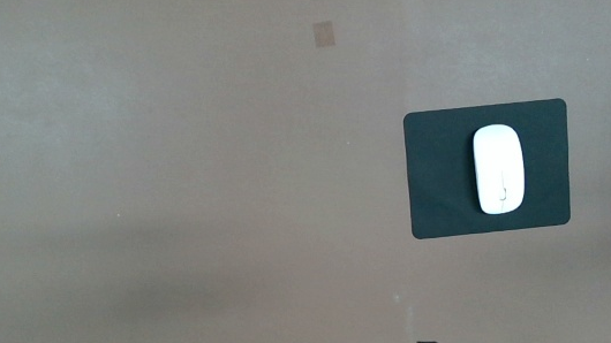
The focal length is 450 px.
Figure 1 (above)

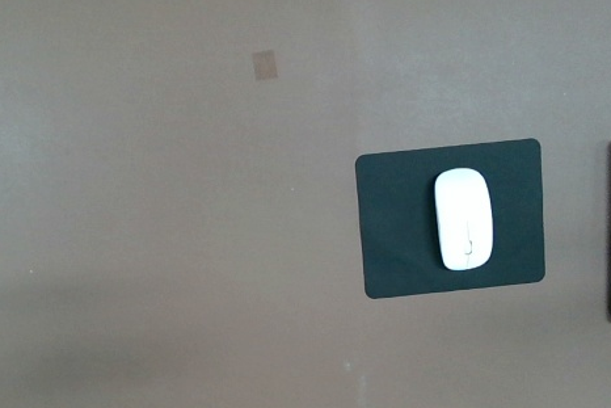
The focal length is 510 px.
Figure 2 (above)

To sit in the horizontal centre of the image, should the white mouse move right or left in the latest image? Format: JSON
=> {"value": "left"}
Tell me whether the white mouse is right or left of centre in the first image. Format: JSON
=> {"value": "right"}
